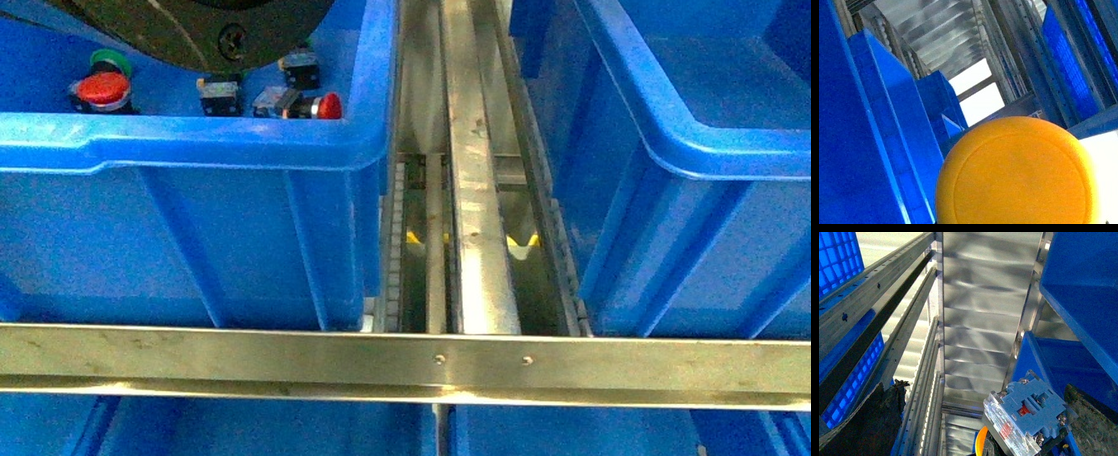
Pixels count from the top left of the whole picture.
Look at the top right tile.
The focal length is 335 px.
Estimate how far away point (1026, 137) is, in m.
0.07
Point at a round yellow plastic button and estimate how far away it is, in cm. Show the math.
Location: (1020, 204)
Endpoints: (937, 218), (1098, 190)
Apparent size = √((1098 - 937)² + (218 - 190)²) = 163 px
Real size ≈ 3.4 cm
Depth = focal length · real size / apparent size = 335 · 3.4 / 163 = 7.0 cm
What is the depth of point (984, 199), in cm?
6.9
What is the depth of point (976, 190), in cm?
7.0
